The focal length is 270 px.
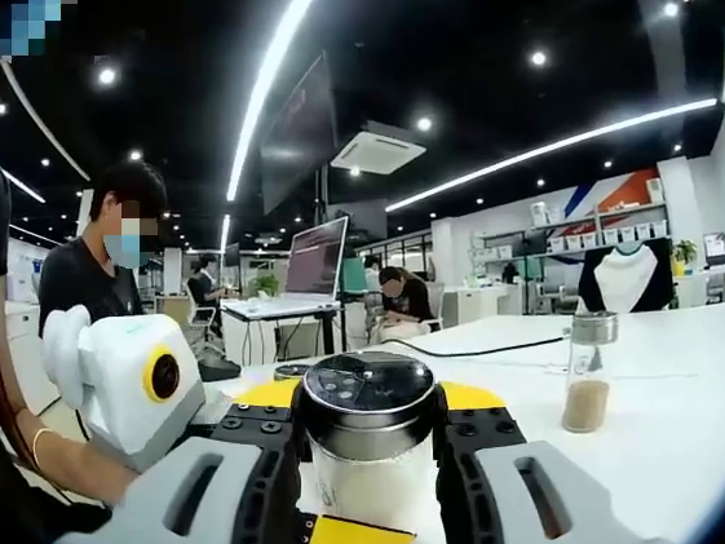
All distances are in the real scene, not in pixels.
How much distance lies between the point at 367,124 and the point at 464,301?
2469mm

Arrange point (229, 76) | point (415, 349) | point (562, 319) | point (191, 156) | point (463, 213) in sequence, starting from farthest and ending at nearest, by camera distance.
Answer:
1. point (463, 213)
2. point (191, 156)
3. point (229, 76)
4. point (562, 319)
5. point (415, 349)

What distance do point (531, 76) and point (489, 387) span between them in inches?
125.45

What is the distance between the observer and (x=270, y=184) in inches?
39.23

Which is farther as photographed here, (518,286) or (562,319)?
(518,286)

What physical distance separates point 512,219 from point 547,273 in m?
1.36

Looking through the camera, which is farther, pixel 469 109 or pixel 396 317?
pixel 469 109

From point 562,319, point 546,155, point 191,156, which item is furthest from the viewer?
point 546,155

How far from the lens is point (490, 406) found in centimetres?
8.1

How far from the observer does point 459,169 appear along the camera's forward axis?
4.30m

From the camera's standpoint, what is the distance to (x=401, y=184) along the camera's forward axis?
16.251 ft

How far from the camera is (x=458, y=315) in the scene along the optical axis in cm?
338.7

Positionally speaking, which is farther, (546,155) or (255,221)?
(255,221)

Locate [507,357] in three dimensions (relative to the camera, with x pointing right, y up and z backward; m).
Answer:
(0.294, -0.178, -0.483)

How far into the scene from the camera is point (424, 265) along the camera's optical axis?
5.61 metres

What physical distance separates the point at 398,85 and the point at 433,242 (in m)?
3.65

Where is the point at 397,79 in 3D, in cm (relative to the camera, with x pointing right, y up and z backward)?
(34.9, 197.4, -227.6)

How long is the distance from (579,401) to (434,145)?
4049 millimetres

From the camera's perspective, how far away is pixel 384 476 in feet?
0.29

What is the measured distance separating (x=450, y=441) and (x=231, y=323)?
6.887ft

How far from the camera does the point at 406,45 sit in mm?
1802

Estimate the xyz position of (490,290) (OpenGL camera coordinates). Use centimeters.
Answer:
(168.0, -25.0, -331.0)

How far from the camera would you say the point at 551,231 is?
168.75 inches
